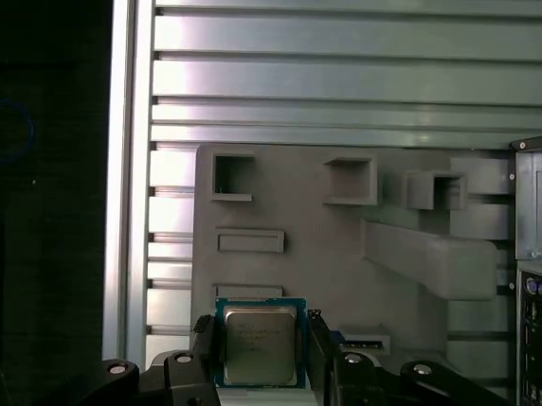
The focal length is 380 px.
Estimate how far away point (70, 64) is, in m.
1.185
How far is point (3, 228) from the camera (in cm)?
116.6
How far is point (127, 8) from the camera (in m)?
0.327
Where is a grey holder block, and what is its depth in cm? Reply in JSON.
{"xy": [431, 190], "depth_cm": 27.8}
